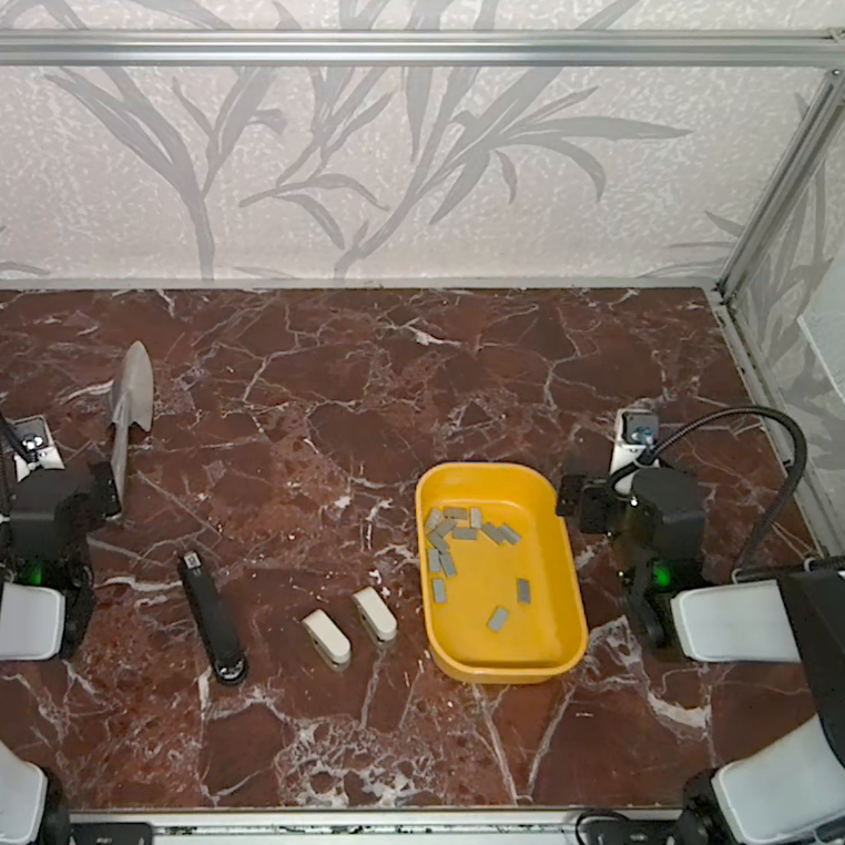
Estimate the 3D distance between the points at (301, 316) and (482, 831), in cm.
68.8
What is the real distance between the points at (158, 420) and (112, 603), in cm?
25.3
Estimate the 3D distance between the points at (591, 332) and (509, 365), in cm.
14.0
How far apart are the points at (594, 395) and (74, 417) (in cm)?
70.4
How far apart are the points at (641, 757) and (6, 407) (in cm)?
85.8
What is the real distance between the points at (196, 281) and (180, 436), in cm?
30.1
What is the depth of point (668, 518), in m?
0.716
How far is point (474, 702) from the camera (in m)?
0.859
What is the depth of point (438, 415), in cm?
108.9
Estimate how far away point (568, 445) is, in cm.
106.5
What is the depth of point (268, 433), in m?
1.073
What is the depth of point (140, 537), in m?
0.985
